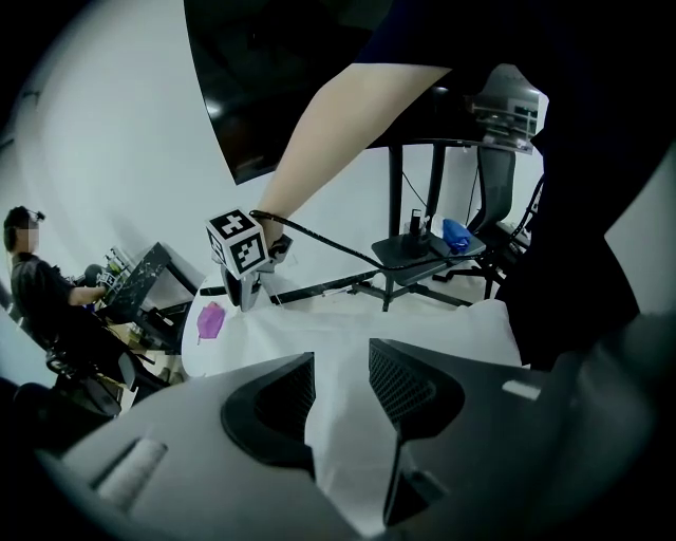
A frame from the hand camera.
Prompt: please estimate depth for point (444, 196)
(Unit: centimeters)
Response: Point (444, 196) sits about 90.1 cm away.

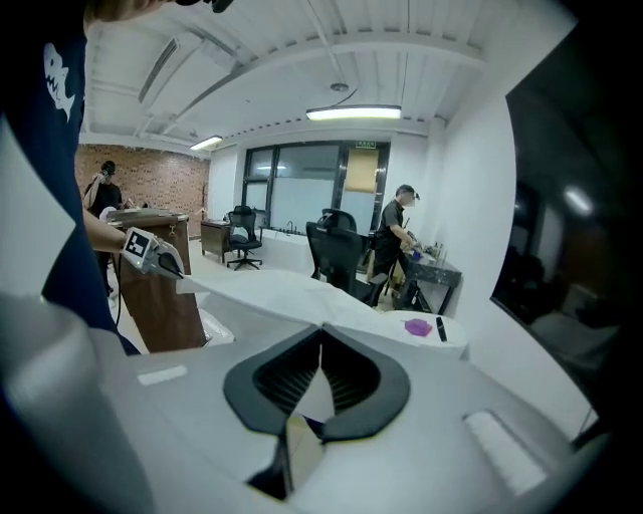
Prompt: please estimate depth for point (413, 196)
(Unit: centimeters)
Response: Point (413, 196) sits about 152.2 cm away.

